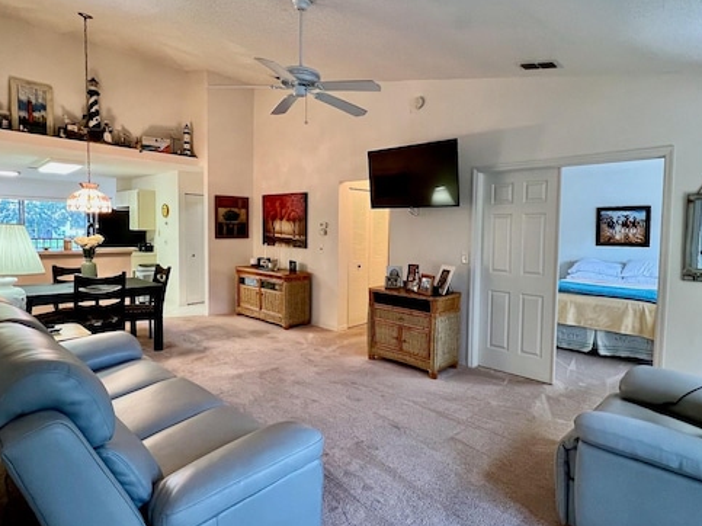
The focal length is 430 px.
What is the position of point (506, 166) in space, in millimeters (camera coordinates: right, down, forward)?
(1483, -920, 3973)

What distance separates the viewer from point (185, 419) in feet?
6.96

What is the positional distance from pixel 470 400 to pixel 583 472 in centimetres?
171

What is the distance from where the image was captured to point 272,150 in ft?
21.7

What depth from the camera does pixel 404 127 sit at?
4698mm

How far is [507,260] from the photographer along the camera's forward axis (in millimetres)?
4110

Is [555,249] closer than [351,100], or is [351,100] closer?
[555,249]

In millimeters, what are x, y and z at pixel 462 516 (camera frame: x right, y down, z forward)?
(547, 1228, 2075)

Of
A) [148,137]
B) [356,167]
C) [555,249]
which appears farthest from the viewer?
[148,137]

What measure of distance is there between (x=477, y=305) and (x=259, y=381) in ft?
7.33

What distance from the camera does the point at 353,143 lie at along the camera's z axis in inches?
210

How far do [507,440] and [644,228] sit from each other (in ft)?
16.3

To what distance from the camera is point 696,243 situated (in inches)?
118

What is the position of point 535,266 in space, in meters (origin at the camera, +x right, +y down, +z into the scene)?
(1.73, 0.03, 3.92)

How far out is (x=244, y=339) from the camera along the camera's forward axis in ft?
17.7

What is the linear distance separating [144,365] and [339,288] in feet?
10.8

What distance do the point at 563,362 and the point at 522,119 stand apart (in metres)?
2.53

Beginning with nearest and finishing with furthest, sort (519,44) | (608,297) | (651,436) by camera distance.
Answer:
1. (651,436)
2. (519,44)
3. (608,297)

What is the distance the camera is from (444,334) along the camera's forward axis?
162 inches

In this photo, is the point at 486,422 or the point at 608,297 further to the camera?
the point at 608,297

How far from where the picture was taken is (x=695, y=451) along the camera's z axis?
1537 millimetres

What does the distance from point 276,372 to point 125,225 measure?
5.80m
